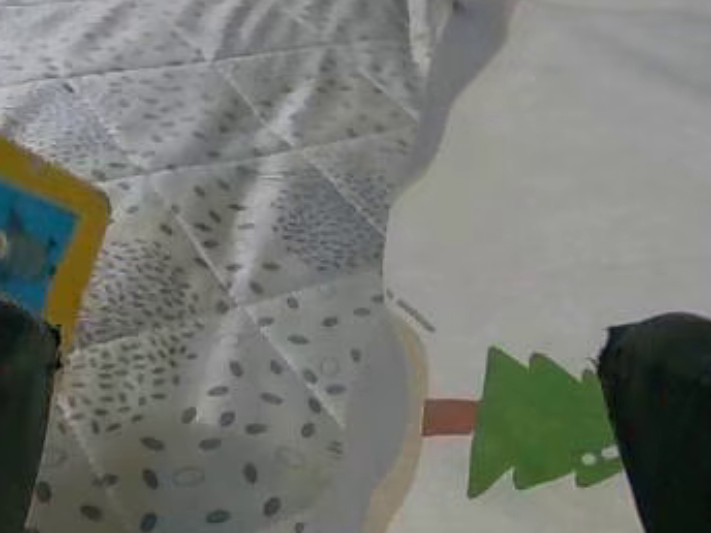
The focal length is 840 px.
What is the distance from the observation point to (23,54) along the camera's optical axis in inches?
19.65

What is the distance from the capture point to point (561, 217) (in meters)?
0.251

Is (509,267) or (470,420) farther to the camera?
(509,267)

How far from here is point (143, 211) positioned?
1.346 ft

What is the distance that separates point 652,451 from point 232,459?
0.780 ft

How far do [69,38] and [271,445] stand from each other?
13.07 inches

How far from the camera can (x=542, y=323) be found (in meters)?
0.223

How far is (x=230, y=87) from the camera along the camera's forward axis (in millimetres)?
523

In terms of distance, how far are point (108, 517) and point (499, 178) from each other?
0.175 meters

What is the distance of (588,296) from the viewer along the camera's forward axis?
223 mm

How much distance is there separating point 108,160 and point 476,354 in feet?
0.911

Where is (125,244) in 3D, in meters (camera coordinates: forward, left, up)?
(0.388, 0.109, 0.010)

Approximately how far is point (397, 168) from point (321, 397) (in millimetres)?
189

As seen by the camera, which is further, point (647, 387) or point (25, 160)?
point (25, 160)

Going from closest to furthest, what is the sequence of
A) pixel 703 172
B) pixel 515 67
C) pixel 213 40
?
pixel 703 172 < pixel 515 67 < pixel 213 40

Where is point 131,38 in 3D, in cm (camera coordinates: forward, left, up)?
(54.3, 14.7, 14.9)

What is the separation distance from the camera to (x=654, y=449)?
0.094 meters

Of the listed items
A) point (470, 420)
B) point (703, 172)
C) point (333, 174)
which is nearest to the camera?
point (470, 420)

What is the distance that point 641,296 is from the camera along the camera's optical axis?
0.710 ft

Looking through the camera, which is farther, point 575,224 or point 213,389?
point 213,389

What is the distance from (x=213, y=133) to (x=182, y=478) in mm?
236

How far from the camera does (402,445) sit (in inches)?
8.74

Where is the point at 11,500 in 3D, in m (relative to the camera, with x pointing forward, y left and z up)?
(0.083, 0.036, -0.024)
